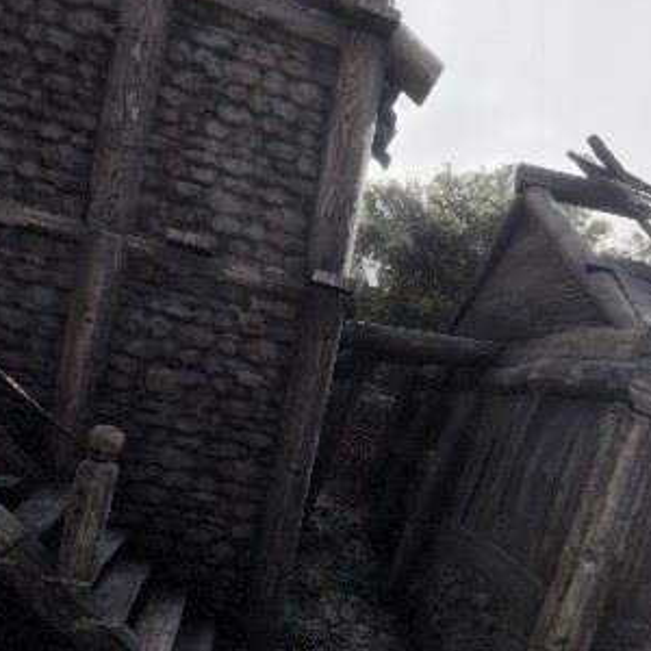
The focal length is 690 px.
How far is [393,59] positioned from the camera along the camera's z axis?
344 inches

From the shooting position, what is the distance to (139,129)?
27.1 ft

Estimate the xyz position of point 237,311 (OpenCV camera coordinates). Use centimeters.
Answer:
(-98, -10, 831)

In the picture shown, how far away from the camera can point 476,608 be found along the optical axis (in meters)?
7.81

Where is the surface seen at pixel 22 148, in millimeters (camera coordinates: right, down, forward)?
(-3166, -1770, 8227)

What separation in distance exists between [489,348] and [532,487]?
3845mm

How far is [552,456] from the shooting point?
761 cm

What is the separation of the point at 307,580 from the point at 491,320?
5489 mm

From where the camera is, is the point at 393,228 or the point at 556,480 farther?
the point at 393,228

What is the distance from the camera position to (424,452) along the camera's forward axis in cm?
1244

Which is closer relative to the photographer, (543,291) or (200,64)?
(200,64)

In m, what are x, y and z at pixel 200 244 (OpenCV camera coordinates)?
(-1.29, -0.79, 7.87)

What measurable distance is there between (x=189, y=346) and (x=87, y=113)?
2.66 metres

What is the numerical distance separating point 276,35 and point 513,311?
5.25 m

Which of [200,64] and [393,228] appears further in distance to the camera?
[393,228]

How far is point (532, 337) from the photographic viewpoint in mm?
10103

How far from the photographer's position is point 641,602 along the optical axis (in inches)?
253

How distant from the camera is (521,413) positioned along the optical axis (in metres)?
9.03

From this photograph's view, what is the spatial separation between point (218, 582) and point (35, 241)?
4.33 meters

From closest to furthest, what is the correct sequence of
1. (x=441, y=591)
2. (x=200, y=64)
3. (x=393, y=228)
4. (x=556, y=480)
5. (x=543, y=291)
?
(x=556, y=480) < (x=200, y=64) < (x=441, y=591) < (x=543, y=291) < (x=393, y=228)

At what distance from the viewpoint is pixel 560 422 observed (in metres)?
7.85

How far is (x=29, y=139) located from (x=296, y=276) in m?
3.11

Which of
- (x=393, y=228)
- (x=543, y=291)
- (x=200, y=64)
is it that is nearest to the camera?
(x=200, y=64)
